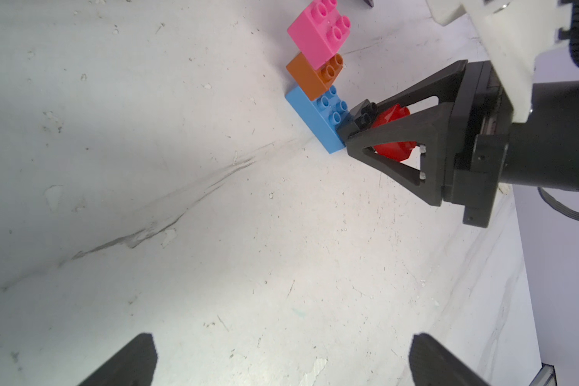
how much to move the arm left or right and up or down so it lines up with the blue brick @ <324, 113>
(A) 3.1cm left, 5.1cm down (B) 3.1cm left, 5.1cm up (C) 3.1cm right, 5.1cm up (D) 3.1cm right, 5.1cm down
C

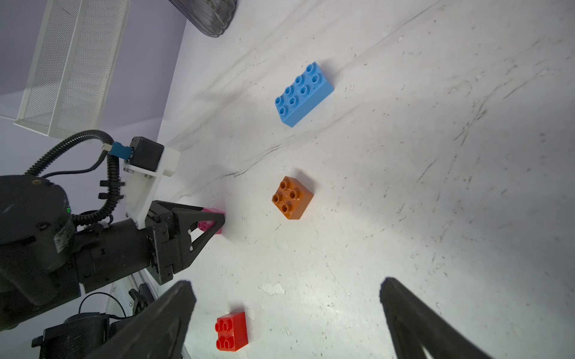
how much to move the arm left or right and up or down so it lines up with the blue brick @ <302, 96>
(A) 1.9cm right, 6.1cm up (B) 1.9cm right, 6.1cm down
A

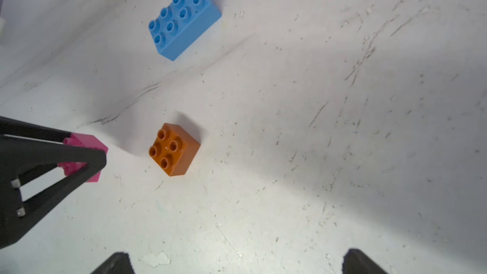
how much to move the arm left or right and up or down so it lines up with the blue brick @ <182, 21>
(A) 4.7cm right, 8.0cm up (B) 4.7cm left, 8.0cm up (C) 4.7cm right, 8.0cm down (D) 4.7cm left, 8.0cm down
B

